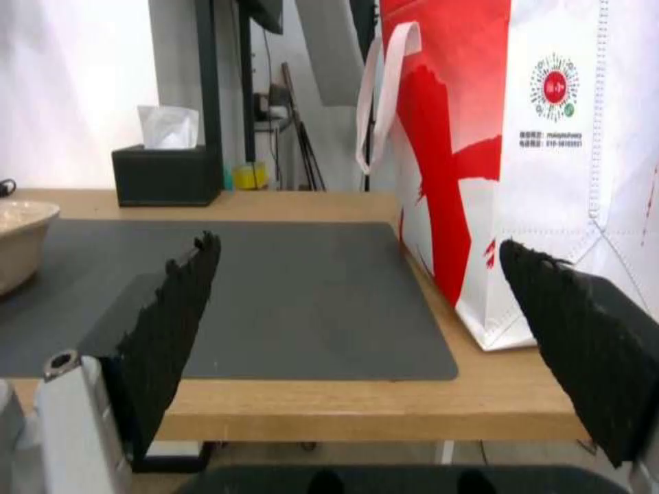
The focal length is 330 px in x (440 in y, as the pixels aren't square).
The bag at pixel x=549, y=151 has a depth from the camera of 30.3 centimeters.
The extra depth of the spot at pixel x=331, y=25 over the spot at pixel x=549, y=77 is 147.2 centimeters.
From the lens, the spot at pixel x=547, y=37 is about 29.4 centimeters away.
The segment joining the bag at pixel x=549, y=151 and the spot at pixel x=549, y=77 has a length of 5.0 centimeters.
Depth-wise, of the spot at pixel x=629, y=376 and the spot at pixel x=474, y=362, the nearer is the spot at pixel x=629, y=376.
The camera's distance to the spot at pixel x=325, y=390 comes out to 29.8 centimeters.
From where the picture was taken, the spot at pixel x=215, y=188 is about 82.3 centimeters away.
